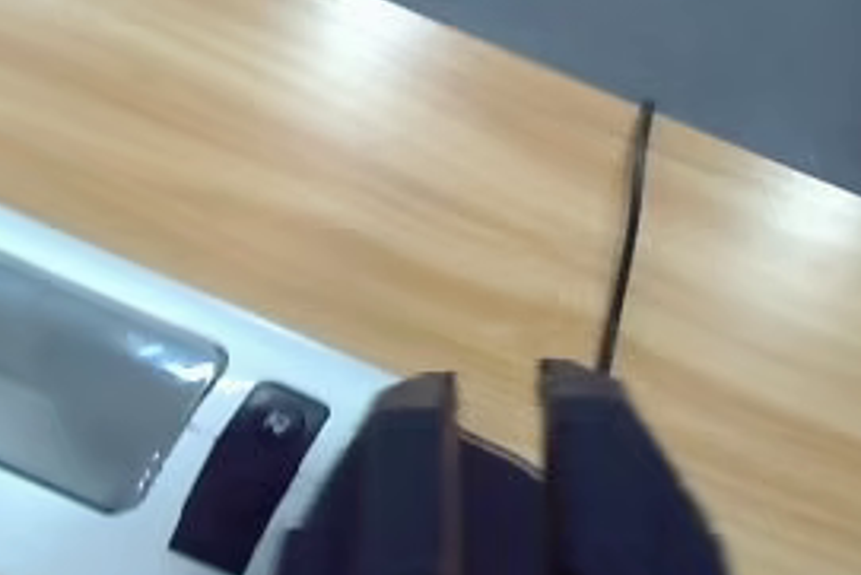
- Measured side to side, is the black button near (255, 459) larger than 0.04 m? Return a boolean.
= false
- Before I go further, how long is the black button near (255, 459) in m? Number only.
= 0.046
